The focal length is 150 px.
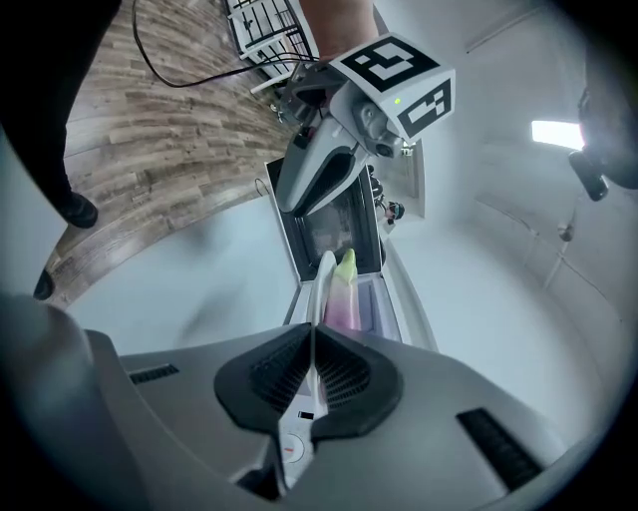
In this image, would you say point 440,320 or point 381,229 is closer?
point 440,320

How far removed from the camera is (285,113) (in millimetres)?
2597

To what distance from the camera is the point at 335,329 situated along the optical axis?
99 millimetres

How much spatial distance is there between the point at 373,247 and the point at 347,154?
0.281 metres

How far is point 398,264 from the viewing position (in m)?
1.958

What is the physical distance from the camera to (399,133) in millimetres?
104

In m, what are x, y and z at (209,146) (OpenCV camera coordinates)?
(-0.913, -0.903, 0.977)

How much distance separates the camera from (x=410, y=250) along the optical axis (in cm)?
201.8

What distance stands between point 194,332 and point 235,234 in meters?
0.174

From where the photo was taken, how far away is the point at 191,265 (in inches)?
6.47

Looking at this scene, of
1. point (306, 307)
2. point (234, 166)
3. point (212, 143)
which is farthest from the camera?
point (234, 166)

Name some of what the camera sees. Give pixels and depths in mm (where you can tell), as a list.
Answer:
- eggplant [345, 290]: 155 mm
- plate [322, 283]

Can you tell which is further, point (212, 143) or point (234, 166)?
point (234, 166)

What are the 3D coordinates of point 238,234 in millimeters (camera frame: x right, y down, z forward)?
(-144, -32, 262)

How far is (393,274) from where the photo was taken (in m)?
1.865

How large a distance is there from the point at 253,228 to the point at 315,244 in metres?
0.178

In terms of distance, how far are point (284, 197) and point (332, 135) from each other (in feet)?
0.235

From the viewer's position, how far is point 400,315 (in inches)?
53.07
